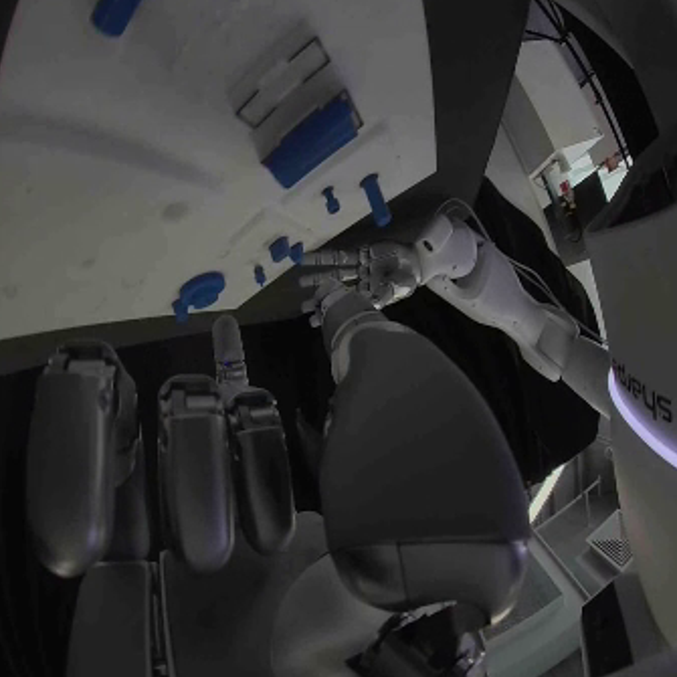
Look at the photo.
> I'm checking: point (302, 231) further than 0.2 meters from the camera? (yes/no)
yes
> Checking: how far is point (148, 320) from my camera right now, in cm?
about 32.0 centimeters
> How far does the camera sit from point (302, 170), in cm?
about 16.3 centimeters
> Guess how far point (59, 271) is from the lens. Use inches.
about 4.8 inches
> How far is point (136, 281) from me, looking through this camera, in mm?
about 221 millimeters
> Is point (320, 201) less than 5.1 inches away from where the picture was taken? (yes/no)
no
